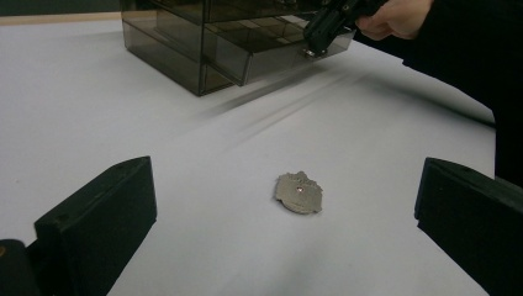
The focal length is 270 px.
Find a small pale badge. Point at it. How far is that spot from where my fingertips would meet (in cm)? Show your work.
Where the fingertips would meet: at (285, 163), depth ≈ 11.2 cm
Small pale badge: at (299, 191), depth ≈ 19.6 cm
Forward = object depth − fingertip depth = 19.6 − 11.2 = 8.4 cm
Right of the fingertips ≈ 1.8 cm
Down from the fingertips ≈ 2.6 cm
Straight-line distance = √(forward² + right² + down²) = √(8.4² + 1.8² + 2.6²) = 9.0 cm
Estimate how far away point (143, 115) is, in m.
0.232
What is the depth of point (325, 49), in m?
0.296
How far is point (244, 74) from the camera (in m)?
0.229
